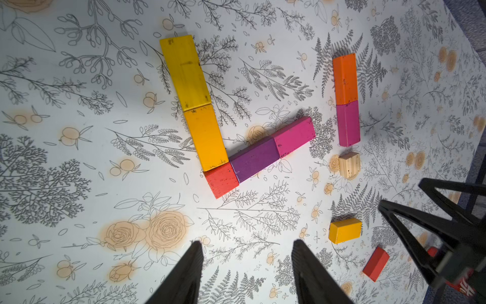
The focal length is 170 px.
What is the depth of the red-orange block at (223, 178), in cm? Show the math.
Physical size ≈ 3.0 cm
Edges: (209, 185), (235, 174)
Size in pixels = √((235 - 209)² + (185 - 174)²) = 28 px
Distance = focal length · physical size / size in pixels = 170 · 3.0 / 28 = 18.2 cm
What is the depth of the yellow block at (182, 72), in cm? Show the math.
Physical size ≈ 2.8 cm
Edges: (171, 76), (200, 67)
Size in pixels = √((200 - 171)² + (76 - 67)²) = 30 px
Distance = focal length · physical size / size in pixels = 170 · 2.8 / 30 = 15.9 cm
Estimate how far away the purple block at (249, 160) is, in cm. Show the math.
Physical size ≈ 5.9 cm
Edges: (233, 170), (276, 145)
Size in pixels = √((276 - 233)² + (170 - 145)²) = 50 px
Distance = focal length · physical size / size in pixels = 170 · 5.9 / 50 = 20.1 cm
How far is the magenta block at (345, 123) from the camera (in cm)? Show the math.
Physical size ≈ 3.1 cm
Edges: (337, 124), (359, 123)
Size in pixels = √((359 - 337)² + (124 - 123)²) = 22 px
Distance = focal length · physical size / size in pixels = 170 · 3.1 / 22 = 24.0 cm
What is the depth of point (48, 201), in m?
0.146
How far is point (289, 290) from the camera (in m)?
0.279
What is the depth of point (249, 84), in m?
0.199
